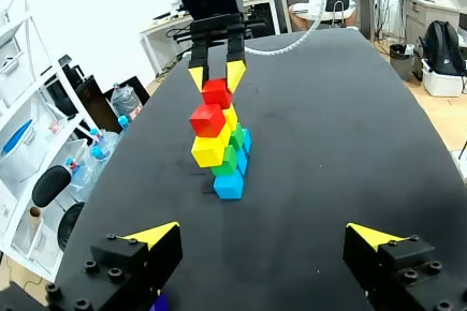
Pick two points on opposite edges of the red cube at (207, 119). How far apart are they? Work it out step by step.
Physical size ≈ 4.0 cm
Opposite edges: (207, 104), (207, 136)
Size in pixels = 136 − 104 = 32 px
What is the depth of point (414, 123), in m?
0.34
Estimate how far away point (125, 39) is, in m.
2.19
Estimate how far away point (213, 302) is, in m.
0.21
